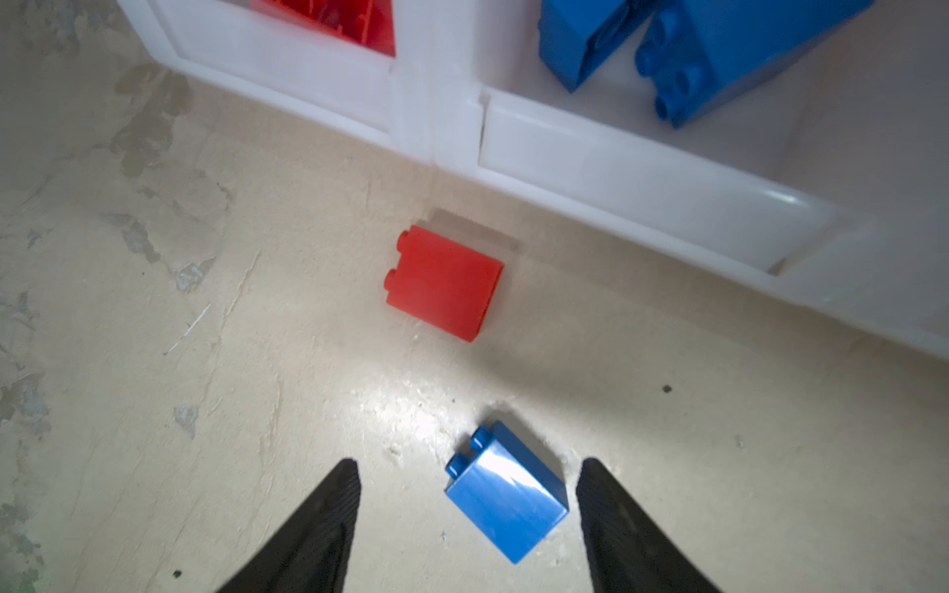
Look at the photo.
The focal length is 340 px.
Is 70 mm more than the distance from the fingertips to the blue brick @ (509, 492)?
yes
